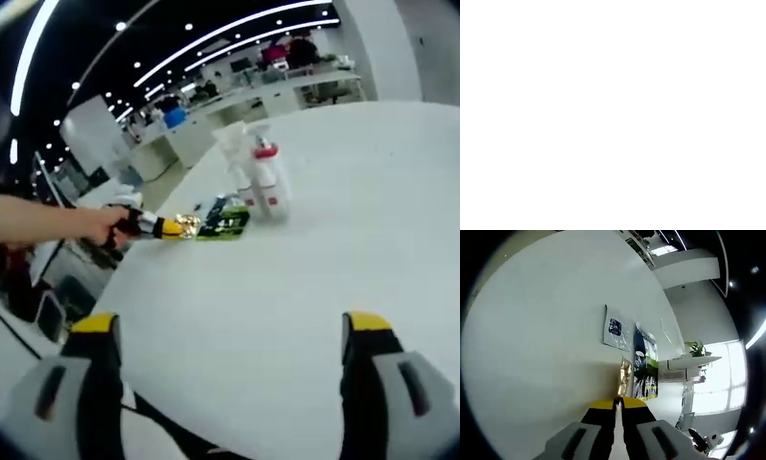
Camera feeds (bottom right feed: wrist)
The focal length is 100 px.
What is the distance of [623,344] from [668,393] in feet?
1.10

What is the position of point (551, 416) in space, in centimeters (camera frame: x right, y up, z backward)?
(-6.3, -6.2, -6.6)

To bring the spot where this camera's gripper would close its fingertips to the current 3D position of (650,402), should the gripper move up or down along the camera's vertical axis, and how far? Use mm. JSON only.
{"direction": "down", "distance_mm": 73}

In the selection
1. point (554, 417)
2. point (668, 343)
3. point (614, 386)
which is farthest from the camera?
point (668, 343)

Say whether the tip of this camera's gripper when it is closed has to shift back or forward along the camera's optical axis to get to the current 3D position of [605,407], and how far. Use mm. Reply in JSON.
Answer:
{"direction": "back", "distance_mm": 43}

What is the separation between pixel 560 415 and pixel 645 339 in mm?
209

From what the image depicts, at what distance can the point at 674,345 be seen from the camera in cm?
54.5

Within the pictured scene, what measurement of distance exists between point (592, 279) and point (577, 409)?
18.3cm

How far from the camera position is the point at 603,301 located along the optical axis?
14.4cm

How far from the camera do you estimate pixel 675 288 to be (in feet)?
8.07

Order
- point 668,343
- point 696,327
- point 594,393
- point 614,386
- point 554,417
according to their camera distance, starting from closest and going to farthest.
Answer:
point 554,417
point 594,393
point 614,386
point 668,343
point 696,327

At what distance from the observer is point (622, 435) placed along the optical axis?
128 millimetres

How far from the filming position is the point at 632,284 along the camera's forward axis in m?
0.24

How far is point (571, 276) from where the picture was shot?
10.1 centimetres

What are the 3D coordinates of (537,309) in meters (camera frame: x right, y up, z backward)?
(-0.079, 0.042, -0.070)

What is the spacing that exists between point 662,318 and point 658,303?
0.07 meters

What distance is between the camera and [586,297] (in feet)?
0.39

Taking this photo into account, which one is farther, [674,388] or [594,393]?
[674,388]

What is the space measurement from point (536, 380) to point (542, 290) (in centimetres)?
9.3

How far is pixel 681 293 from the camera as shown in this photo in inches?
91.46

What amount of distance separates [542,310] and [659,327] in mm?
369

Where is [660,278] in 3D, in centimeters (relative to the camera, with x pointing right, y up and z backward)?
(107.2, 180.2, -185.9)

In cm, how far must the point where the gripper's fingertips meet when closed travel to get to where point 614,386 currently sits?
1.2

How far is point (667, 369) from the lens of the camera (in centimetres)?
23.2

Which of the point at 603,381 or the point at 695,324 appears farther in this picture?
the point at 695,324

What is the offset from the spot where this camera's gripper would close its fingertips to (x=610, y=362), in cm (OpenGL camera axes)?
(-0.8, 3.5, -1.1)

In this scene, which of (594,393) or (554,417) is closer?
(554,417)
